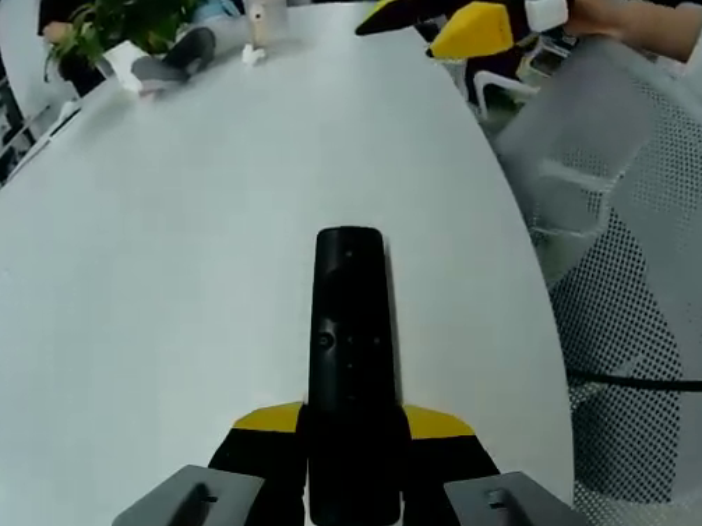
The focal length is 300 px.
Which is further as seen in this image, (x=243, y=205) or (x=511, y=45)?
(x=243, y=205)

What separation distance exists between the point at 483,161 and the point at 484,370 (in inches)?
6.87

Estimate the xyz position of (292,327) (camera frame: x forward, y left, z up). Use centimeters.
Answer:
(15.3, 3.1, -3.4)

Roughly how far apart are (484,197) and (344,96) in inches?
7.80

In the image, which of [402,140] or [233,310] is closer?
[233,310]

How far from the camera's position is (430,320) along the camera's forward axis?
0.15 meters

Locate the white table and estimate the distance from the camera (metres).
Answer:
[145,249], 0.186 metres

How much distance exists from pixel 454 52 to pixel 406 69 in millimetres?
298

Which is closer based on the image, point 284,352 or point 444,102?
point 284,352

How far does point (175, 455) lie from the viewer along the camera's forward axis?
0.11 metres

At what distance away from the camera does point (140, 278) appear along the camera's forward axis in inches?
6.77

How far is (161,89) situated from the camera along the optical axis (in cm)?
38.3

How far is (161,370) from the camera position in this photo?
0.451ft

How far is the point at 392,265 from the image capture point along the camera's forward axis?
6.76 inches

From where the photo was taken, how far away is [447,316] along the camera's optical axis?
152 mm

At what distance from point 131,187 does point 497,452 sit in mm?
355

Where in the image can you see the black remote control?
(351, 360)

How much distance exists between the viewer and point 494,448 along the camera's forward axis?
110 millimetres

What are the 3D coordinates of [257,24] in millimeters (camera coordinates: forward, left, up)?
(381, 171, 426)
